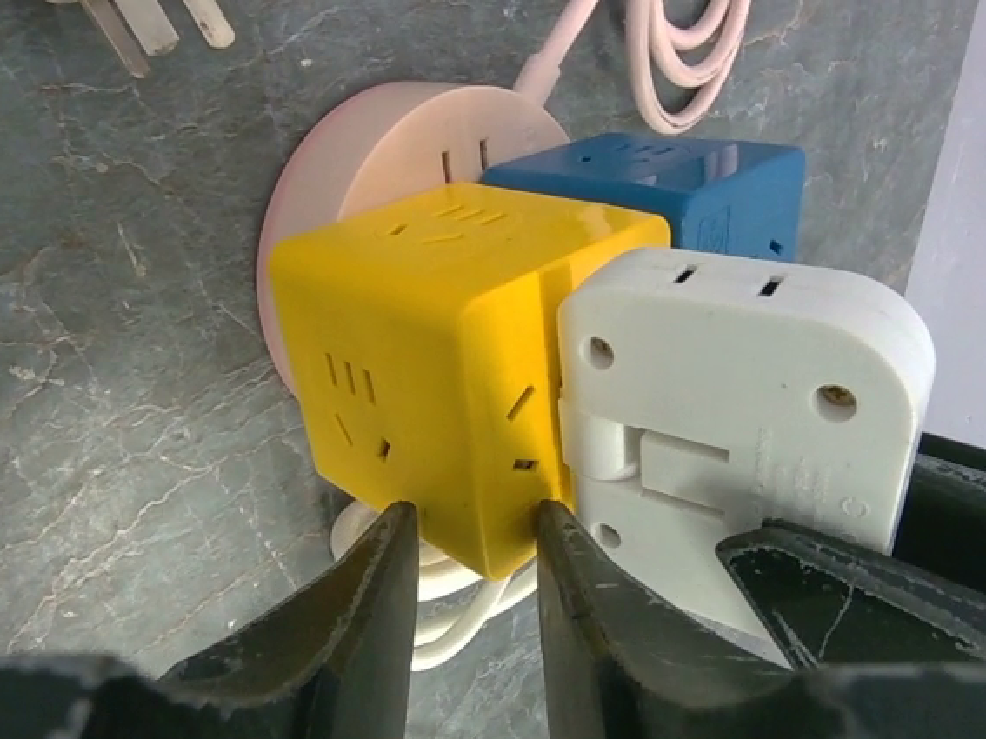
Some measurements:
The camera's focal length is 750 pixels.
range to the socket strip at pixel (750, 366) from gripper tips ... 2.4 in.
jaw tip to the yellow cube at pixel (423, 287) distance ... 1.9 in.
